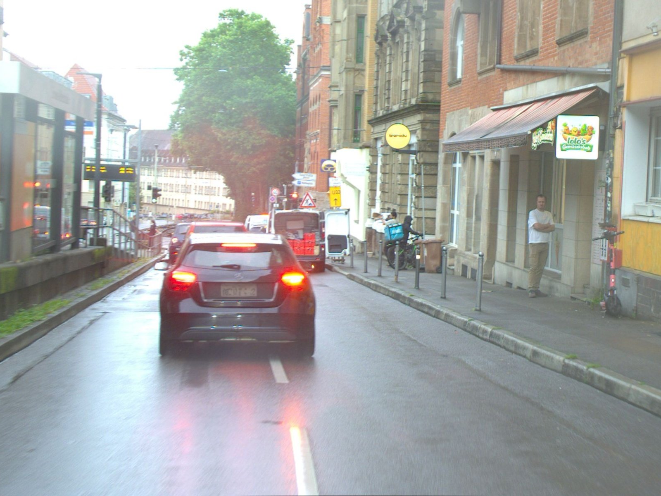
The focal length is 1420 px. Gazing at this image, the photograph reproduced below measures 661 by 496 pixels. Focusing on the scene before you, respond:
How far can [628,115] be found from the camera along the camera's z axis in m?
21.7

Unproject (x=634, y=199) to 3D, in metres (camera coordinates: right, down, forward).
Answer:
(4.55, -0.71, 21.10)

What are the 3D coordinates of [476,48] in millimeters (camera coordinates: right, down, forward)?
(3768, -5096, 36385)

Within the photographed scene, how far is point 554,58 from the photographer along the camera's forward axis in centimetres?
2729

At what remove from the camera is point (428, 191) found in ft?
143

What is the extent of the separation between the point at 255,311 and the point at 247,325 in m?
0.20

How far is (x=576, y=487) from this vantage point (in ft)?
28.2

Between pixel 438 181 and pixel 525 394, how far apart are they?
30.2 m

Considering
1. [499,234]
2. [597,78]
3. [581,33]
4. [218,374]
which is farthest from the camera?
[499,234]

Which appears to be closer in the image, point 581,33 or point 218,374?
point 218,374

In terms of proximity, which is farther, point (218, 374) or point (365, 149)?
point (365, 149)

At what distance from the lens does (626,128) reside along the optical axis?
21.3 metres

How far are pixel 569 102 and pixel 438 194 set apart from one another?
1910 cm

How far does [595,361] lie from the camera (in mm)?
14963

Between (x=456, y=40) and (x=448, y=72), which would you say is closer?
(x=456, y=40)

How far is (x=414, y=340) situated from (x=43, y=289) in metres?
5.92

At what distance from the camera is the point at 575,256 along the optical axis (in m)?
25.0

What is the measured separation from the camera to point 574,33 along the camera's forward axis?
84.9 ft

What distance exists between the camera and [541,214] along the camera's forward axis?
25.6 meters

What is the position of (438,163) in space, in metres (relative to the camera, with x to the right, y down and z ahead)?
(3.31, -2.57, 43.34)

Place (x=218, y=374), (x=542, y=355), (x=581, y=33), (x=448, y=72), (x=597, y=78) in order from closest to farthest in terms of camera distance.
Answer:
(x=218, y=374) < (x=542, y=355) < (x=597, y=78) < (x=581, y=33) < (x=448, y=72)

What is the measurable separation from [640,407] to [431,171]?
31.6 metres

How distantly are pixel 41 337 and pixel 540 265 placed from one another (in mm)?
11057
